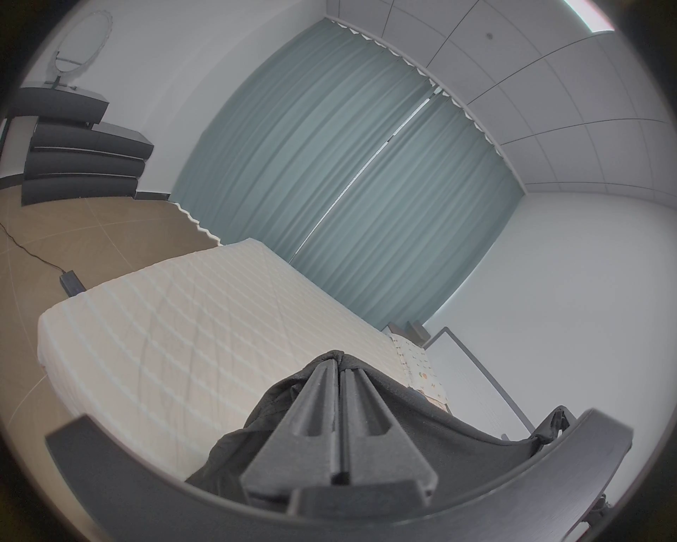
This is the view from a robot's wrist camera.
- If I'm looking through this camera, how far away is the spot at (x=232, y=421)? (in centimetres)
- 33.6 cm
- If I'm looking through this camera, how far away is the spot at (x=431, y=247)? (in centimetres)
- 180.0 cm
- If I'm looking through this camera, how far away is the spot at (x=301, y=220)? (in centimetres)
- 169.9 cm
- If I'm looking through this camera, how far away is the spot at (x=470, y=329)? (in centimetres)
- 145.0 cm
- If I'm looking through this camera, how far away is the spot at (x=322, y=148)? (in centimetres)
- 151.9 cm
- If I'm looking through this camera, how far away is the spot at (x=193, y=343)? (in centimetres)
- 43.2 cm
